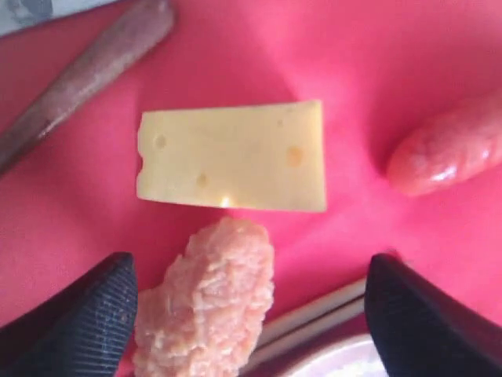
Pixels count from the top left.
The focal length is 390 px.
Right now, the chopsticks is 4.3 cm from the gripper tips.
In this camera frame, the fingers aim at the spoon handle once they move up.
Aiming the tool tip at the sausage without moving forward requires 7.1 cm to the right and 3.1 cm up.
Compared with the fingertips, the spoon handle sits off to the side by 5.6 cm to the left.
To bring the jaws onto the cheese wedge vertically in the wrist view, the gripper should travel 3.6 cm up.
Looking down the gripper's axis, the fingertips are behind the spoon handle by 3.6 cm.
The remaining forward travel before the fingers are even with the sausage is 3.4 cm.
